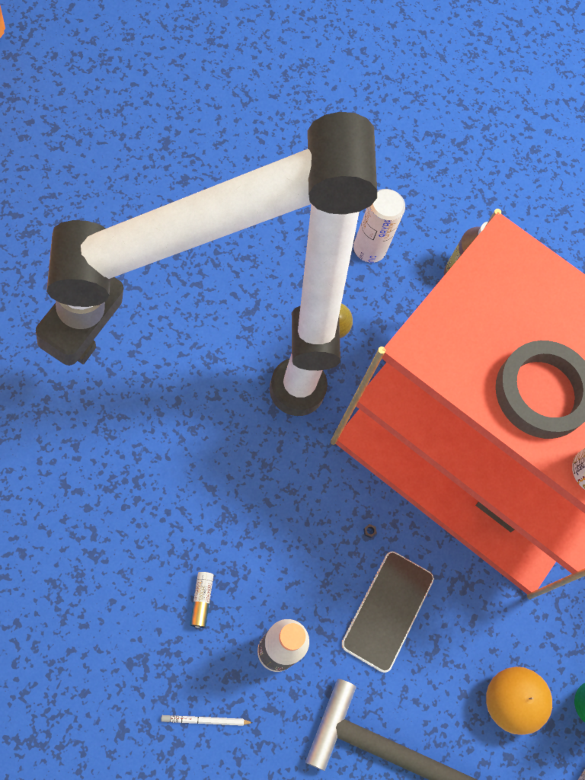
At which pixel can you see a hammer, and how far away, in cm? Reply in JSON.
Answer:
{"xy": [369, 741], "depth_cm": 118.8}

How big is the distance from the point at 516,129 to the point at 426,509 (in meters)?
0.704

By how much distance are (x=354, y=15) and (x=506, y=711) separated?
1.175 meters

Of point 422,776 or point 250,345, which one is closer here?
point 422,776

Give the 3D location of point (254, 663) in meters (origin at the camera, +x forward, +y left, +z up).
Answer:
(1.230, 0.050, -0.359)

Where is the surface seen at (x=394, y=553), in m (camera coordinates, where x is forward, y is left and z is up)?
(1.298, -0.141, -0.227)

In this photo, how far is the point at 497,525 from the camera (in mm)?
1322

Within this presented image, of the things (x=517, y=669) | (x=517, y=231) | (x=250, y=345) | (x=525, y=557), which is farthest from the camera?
(x=250, y=345)

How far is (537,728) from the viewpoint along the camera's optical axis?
1.190 meters

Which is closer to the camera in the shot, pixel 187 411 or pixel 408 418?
pixel 408 418

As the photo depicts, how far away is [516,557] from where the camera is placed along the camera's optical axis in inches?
51.53

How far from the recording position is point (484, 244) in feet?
3.665

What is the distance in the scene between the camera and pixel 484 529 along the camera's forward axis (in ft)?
4.324

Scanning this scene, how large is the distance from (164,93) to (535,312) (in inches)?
30.60

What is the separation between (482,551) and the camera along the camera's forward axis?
1.306 m

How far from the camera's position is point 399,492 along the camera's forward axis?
1335 millimetres

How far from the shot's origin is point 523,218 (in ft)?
5.048

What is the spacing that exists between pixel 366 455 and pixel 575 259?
1.652 ft
